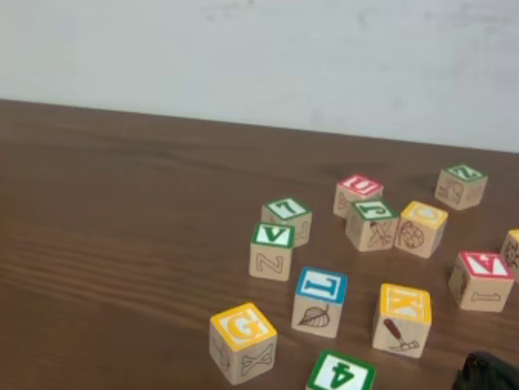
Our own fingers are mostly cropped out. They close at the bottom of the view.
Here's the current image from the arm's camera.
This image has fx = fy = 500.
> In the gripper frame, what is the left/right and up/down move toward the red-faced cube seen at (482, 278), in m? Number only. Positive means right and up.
0.182, -0.119
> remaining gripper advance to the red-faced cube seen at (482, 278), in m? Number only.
0.207
